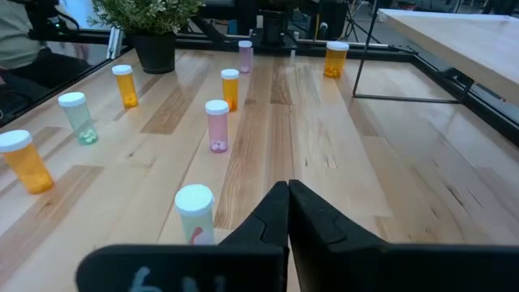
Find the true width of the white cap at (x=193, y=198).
0.027 meters
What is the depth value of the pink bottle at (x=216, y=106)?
0.301 meters
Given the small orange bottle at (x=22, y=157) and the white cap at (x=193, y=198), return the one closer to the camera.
the white cap
